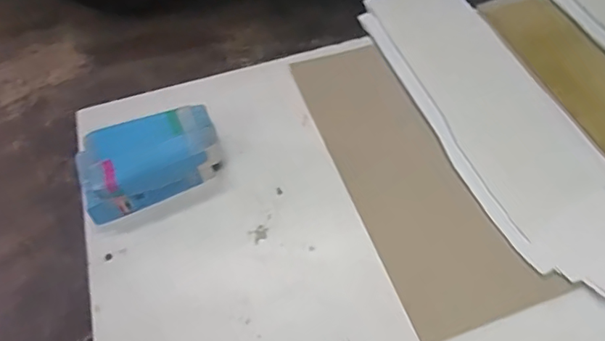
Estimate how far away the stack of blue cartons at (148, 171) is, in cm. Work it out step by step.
Opposite edges: (80, 184), (218, 137)
Physical size: about 17.7 cm
Apparent size = sqrt((218 - 80)^2 + (184 - 137)^2) = 146 px
Focal length: about 530 px
Depth = focal length * physical size / apparent size = 530 * 17.7 / 146 = 64.3 cm
